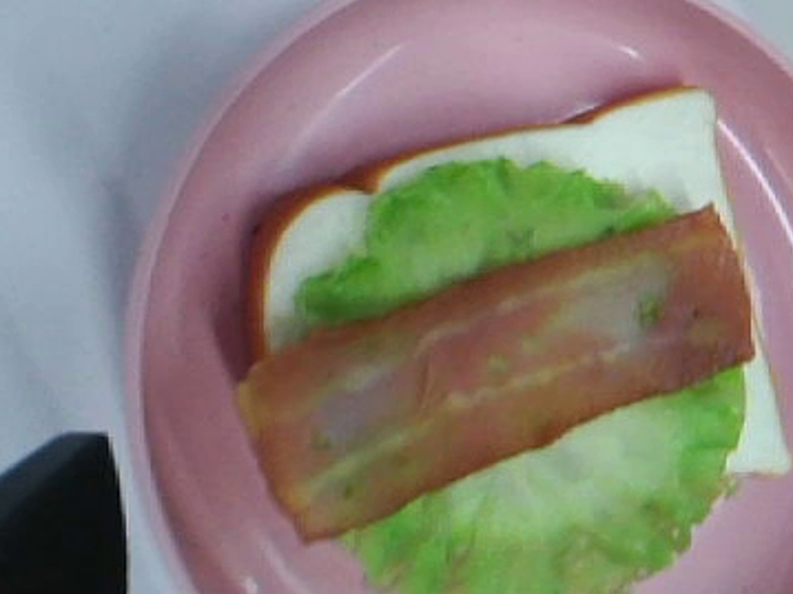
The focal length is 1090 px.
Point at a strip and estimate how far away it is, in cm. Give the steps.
Location: (386, 408)
Endpoints: (260, 460), (741, 268)
Size in the image = sqrt((741 - 260)^2 + (460 - 268)^2) = 518 px
Real size ≈ 12.6 cm
Distance from the camera = focal length * real size / size in the image = 1090 * 12.6 / 518 = 26.5 cm
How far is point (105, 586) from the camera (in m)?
0.113
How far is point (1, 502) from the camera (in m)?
0.099
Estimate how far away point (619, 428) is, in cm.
27.2
